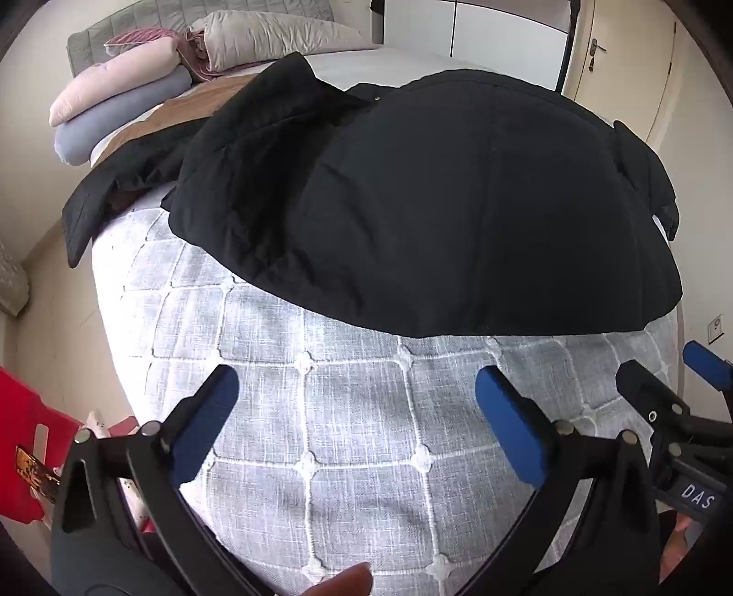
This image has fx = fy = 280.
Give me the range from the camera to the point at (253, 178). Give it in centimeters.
21.7 centimeters
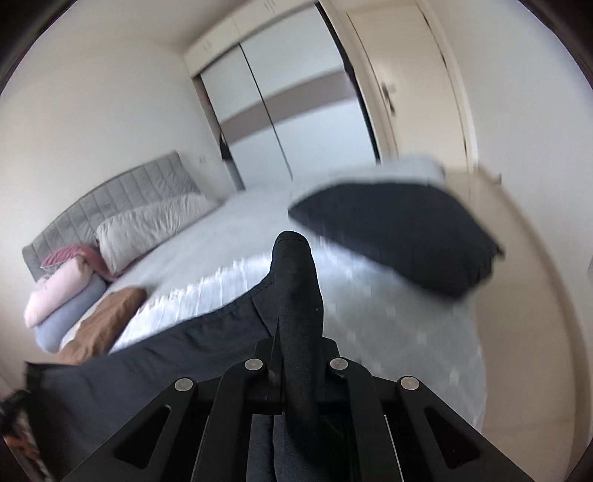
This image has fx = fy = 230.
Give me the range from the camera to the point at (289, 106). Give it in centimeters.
177.9 centimeters
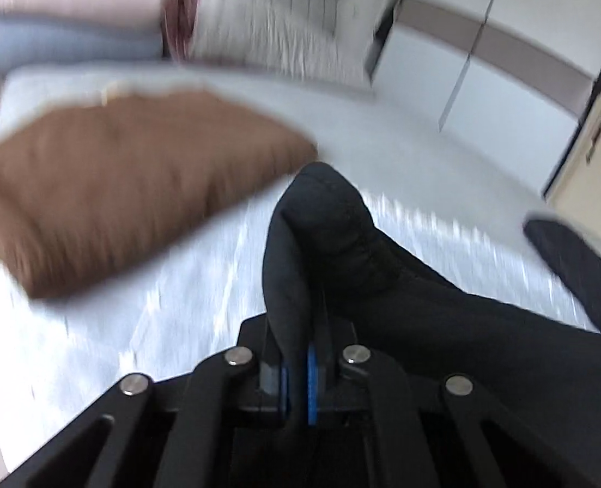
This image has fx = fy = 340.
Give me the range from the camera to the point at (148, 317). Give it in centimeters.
27.3 centimeters
